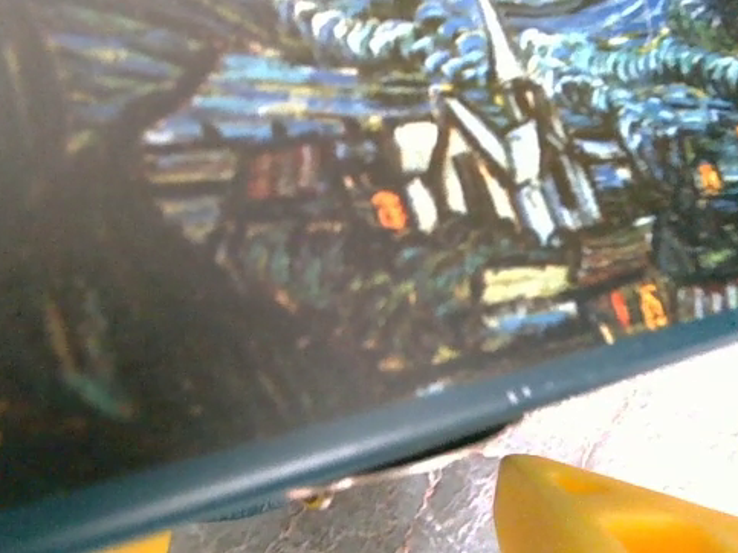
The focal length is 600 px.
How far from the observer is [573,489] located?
82 mm

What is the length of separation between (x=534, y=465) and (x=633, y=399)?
0.247ft

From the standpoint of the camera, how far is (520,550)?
0.283 ft

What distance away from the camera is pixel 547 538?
0.076m

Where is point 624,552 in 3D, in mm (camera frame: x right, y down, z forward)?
(27, 29, 66)

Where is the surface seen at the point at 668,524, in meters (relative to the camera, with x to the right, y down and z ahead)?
(0.035, 0.029, 0.074)

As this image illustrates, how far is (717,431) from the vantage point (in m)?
0.162

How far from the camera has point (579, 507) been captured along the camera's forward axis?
0.075 meters

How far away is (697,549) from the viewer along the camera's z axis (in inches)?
2.80

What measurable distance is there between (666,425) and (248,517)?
4.23 inches

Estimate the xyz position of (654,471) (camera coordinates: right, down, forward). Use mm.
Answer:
(67, 46, 147)

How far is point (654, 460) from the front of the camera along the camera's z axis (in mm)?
148

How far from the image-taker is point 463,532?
0.119 m

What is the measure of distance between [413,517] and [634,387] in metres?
0.070

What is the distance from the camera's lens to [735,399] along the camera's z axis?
169mm
